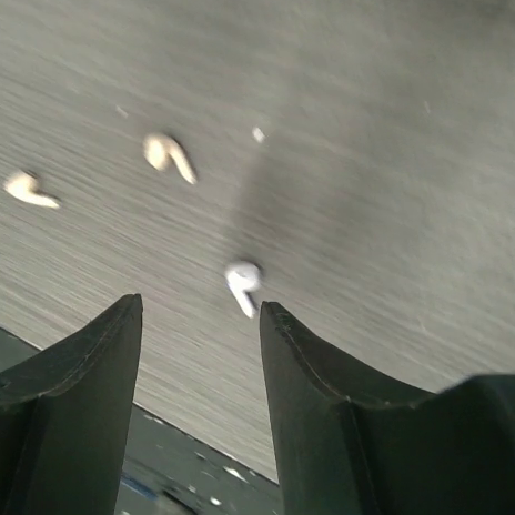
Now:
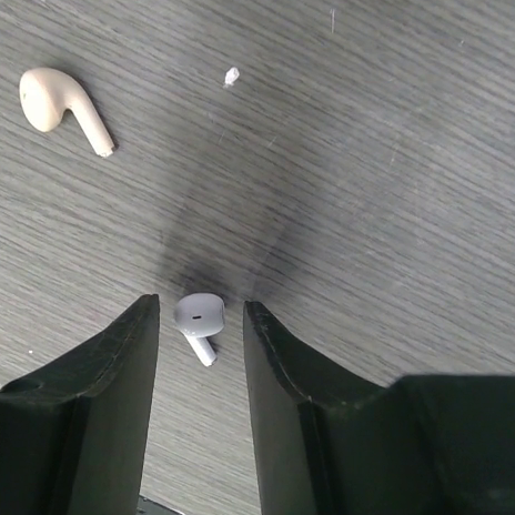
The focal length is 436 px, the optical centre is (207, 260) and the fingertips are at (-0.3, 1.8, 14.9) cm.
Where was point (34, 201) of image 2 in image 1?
[148, 213]
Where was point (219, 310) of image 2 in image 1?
[256, 274]
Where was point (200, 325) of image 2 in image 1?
[243, 281]
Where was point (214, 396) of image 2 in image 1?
[254, 344]
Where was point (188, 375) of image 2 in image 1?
[235, 327]
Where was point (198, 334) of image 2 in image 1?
[241, 291]
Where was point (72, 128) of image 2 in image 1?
[173, 169]
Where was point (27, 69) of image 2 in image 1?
[149, 138]
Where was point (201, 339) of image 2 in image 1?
[244, 294]
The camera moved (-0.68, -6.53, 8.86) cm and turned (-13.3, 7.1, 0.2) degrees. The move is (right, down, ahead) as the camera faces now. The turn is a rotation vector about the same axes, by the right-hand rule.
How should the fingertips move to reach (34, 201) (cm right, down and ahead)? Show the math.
In image 1: (148, 213)
Lens distortion: small
Corrected for the turn = (148, 213) rotated by (13.3, -7.1, -0.2) degrees = (86, 104)
Shift in y = 104 - 201 = -97 px
Pixels from centre = 104 - 260 = -156 px
Depth = (focal length * move down - pixels from centre * move ahead) / shift = (436 * (-6.53) - (-156) * 8.86) / (-97) = (-2847.08 - (-1382.16)) / (-97) = -1464.92 / (-97) = 15.1 cm
Right of the camera = (x - centre x) * depth / focal length = (34 - 207) * 15.1 / 436 = -6.0 cm
Down from the camera = (y - centre y) * depth / focal length = (201 - 260) * 15.1 / 436 = -2.0 cm
Offset = (right, down, depth) - fingertips = (-6.0, -2.0, 15.1) - (-0.3, 1.8, 14.9) = (-5.7, -3.8, 0.2) cm
Between the fingers? no
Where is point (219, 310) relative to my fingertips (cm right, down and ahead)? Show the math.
In image 1: (256, 274)
Lens distortion: small
Corrected for the turn = (256, 274) rotated by (13.3, -7.1, -0.2) degrees = (202, 172)
Shift in y = 172 - 310 = -138 px
Pixels from centre = 172 - 260 = -88 px
Depth = (focal length * move down - pixels from centre * move ahead) / shift = (436 * (-6.53) - (-88) * 8.86) / (-138) = (-2847.08 - (-779.68)) / (-138) = -2067.4 / (-138) = 15.0 cm
Right of the camera = (x - centre x) * depth / focal length = (219 - 207) * 15.0 / 436 = 0.4 cm
Down from the camera = (y - centre y) * depth / focal length = (310 - 260) * 15.0 / 436 = 1.7 cm
Offset = (right, down, depth) - fingertips = (0.4, 1.7, 15.0) - (-0.3, 1.8, 14.9) = (0.7, -0.1, 0.1) cm
Between the fingers? yes
